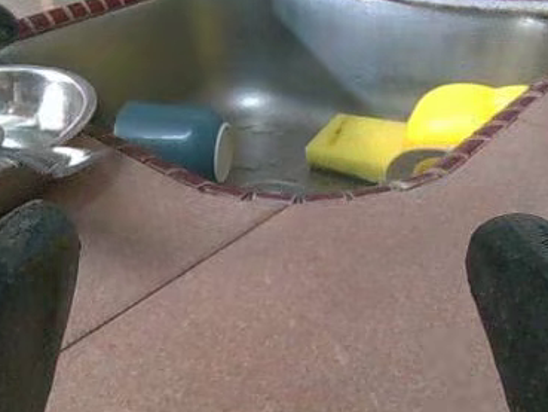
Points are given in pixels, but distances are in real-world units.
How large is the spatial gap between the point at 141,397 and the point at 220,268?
57mm

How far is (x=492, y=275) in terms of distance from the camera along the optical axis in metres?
0.09

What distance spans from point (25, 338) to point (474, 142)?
238mm

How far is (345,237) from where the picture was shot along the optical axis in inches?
8.66

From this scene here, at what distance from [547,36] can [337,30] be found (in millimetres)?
189

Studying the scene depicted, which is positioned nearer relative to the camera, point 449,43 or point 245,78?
point 449,43

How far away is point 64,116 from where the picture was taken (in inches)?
11.28

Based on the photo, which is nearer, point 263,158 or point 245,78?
point 263,158

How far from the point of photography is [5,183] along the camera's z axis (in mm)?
228

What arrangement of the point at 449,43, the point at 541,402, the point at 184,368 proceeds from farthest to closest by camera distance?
the point at 449,43 → the point at 184,368 → the point at 541,402

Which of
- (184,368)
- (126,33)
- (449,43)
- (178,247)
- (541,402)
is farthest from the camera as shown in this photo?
(126,33)

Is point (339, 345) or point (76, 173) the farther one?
point (76, 173)

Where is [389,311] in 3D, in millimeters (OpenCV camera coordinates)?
(35, 32, 187)

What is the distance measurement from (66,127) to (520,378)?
0.797 feet

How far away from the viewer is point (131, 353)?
0.586 ft

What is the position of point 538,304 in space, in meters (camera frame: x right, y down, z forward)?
(0.034, 0.013, 0.080)

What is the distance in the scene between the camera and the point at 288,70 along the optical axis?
610 millimetres

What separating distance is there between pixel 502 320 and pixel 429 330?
92mm

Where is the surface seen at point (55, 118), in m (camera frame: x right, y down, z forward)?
(-0.109, -0.044, 0.291)

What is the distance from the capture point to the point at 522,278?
8.4cm

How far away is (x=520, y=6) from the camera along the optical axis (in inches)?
16.78

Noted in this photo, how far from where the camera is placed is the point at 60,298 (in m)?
0.09

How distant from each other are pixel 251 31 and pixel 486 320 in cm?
55.2
